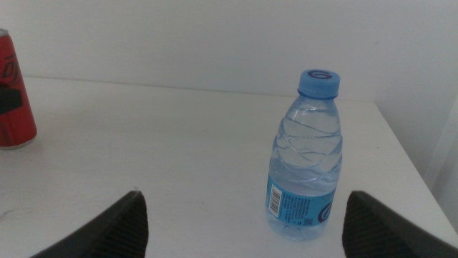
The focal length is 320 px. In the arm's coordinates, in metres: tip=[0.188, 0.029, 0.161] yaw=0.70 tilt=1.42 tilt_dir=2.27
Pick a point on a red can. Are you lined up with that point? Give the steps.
Red can: at (11, 93)
Going straight down, the gripper lands: below the picture
Gap right in the picture ≈ -0.271 m
Gap up in the picture ≈ 0.278 m
Picture right, in the arm's axes = (cos(yaw), sin(yaw)) = (cos(0.70), sin(0.70)) = (0.765, 0.644)
Picture up, in the arm's axes = (-sin(yaw), cos(yaw)) = (-0.644, 0.765)
Move = gap right * picture right + gap up * picture up = -0.271 * (0.765, 0.644) + 0.278 * (-0.644, 0.765) = (-0.386, 0.038) m
Target = tip + move = (0.188, 0.029) + (-0.386, 0.038) = (-0.198, 0.067) m
Length of the move = sqrt((-0.386)^2 + 0.038^2) = 0.388 m
Lined up (within 0.02 m)? 0.388 >= 0.02, so no
